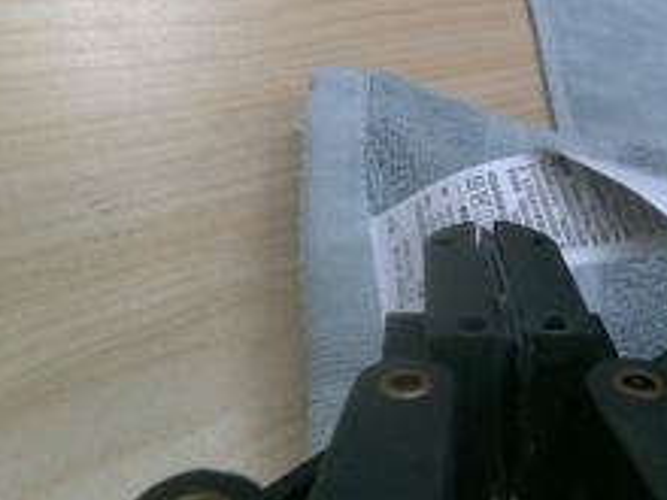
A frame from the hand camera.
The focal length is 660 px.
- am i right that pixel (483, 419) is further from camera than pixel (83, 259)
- No
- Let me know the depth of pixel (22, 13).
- 197 mm
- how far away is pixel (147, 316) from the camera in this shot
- 149 mm
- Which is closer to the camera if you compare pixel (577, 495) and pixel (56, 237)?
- Pixel (577, 495)
